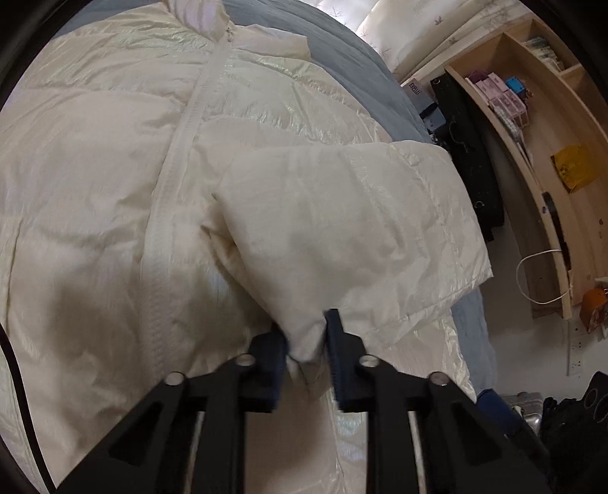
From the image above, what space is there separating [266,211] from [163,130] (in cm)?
10.7

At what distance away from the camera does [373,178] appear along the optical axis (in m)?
0.15

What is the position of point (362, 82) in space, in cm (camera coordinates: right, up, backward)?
(14.5, 43.6, -44.7)

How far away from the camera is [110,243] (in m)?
0.09

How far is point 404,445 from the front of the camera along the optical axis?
4.4 centimetres

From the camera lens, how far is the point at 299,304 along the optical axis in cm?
10.6

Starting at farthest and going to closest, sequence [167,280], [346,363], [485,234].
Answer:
[485,234], [167,280], [346,363]

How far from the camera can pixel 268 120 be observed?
18.7cm

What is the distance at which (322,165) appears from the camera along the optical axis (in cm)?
14.1

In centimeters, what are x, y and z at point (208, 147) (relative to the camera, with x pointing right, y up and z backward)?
(-6.7, 7.9, -14.3)

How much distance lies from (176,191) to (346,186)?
0.11 meters

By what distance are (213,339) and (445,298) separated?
15.7 cm

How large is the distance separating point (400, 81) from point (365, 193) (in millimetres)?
1245

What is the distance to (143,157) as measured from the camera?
0.378ft

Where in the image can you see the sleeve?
[342,228]

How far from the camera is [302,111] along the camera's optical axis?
0.717ft

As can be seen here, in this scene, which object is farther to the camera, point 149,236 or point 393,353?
point 393,353

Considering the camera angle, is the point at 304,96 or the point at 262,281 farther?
the point at 304,96
